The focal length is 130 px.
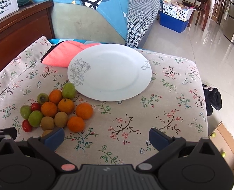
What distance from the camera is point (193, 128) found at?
0.770ft

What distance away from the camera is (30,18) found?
33.2 cm

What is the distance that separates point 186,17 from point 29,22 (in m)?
1.678

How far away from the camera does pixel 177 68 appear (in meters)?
0.366

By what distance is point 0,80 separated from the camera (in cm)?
26.8

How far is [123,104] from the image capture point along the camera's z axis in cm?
26.2

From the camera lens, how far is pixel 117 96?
0.264m

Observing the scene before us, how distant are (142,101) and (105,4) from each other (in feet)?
1.077

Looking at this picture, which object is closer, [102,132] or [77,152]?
[77,152]

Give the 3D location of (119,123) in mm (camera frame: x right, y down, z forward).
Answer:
(5, 51, 233)

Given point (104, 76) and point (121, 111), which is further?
point (104, 76)

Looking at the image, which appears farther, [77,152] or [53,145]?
[77,152]

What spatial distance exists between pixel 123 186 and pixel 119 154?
0.542 ft

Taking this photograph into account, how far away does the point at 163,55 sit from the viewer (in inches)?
16.02

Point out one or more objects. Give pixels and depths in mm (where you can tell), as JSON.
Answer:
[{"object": "cardboard box", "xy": [228, 148]}, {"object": "empty white plate", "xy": [110, 72], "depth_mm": 319}, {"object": "sofa", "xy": [90, 20], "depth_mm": 411}, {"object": "pink padded mitt", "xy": [62, 54], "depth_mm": 343}]

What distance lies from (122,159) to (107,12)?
0.418 metres

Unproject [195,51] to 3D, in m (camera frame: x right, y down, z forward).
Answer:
(0.852, -0.474, 1.178)

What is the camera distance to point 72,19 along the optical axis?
0.426 meters
